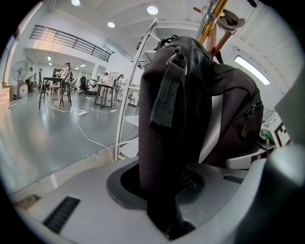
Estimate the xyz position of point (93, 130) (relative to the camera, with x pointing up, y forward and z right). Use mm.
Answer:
(-147, 944, -971)

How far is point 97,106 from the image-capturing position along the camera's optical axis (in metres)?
2.085

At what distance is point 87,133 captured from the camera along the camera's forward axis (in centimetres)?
81.5

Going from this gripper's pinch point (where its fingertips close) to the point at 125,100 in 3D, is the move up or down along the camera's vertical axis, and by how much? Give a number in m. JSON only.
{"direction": "up", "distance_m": 0.278}

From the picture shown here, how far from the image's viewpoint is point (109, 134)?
1042 millimetres

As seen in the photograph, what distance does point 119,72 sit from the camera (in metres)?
4.276

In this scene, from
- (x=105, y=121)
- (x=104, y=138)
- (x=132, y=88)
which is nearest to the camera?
(x=132, y=88)

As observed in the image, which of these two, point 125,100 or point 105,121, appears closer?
point 125,100

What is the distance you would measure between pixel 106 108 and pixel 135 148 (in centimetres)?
205.2

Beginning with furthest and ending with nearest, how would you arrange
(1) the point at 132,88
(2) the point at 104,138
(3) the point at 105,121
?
1. (3) the point at 105,121
2. (2) the point at 104,138
3. (1) the point at 132,88

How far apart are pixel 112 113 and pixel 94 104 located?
97.8 centimetres

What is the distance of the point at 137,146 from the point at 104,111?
1.557 meters

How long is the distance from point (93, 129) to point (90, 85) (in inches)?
197.41

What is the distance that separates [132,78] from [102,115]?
4.738ft

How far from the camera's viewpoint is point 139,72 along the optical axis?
12.777 ft

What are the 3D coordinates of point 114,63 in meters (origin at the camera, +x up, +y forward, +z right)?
(4.473, 4.197, -3.007)

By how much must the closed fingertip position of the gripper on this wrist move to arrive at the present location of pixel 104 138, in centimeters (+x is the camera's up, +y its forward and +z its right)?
(-19.3, 80.9, -72.1)

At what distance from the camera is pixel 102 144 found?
787 mm

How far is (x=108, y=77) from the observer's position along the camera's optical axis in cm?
436.0

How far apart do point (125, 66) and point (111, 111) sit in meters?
4.335

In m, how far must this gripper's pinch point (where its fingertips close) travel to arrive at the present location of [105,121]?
1.624

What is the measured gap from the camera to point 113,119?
1600 millimetres

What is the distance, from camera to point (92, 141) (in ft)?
2.432

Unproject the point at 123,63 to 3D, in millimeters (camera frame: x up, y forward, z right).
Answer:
(4287, 4192, -2216)

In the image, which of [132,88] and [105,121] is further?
[105,121]
